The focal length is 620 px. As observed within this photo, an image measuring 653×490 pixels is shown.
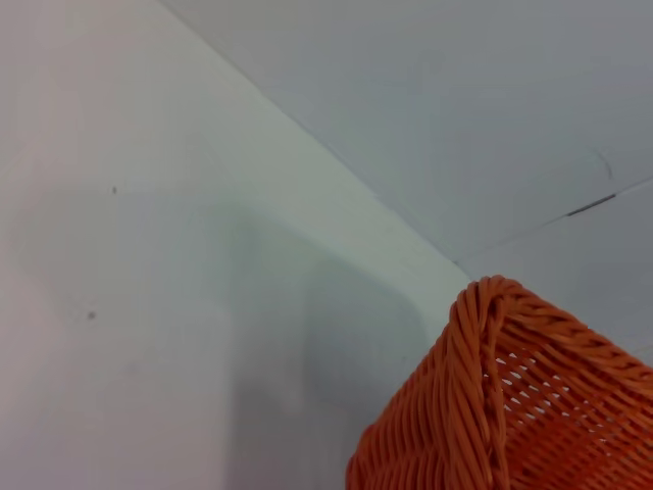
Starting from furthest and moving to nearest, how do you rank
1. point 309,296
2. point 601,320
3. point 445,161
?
point 601,320, point 445,161, point 309,296

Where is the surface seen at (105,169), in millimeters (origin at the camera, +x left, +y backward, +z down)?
(94, -274, -34)

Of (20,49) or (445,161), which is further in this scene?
(445,161)

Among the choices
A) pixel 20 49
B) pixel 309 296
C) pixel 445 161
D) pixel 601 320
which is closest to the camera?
pixel 20 49

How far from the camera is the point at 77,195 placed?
0.834 ft

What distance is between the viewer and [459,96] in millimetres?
436

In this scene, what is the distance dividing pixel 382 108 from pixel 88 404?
300mm

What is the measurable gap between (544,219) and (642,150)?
10.0 centimetres

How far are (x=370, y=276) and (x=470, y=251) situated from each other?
0.18 metres

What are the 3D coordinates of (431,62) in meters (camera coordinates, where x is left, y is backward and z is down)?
(-0.073, -0.411, -0.122)

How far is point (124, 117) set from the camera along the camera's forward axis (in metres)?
0.30

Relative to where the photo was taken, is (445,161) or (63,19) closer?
(63,19)

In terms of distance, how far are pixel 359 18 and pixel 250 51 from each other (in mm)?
72

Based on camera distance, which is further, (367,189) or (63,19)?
(367,189)

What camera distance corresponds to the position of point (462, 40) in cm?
39.8

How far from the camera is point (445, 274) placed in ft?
1.96

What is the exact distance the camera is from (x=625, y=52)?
0.41 metres

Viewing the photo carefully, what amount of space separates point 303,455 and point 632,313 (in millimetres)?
558

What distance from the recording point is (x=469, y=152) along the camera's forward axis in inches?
19.09

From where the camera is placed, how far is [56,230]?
0.24 meters

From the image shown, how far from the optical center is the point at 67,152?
0.854ft

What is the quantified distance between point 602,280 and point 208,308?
1.659ft

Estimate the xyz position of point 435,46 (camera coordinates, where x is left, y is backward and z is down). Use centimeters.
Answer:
(-7.4, -40.0, -12.9)
